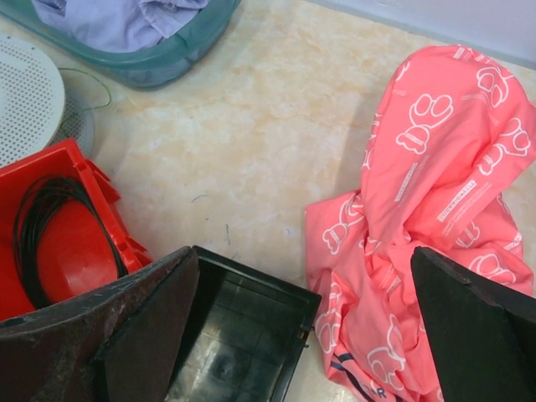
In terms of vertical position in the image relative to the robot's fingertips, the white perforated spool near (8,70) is further up.
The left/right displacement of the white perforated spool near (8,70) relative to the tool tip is 31.2 cm to the left.
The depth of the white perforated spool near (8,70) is 36.8 cm.
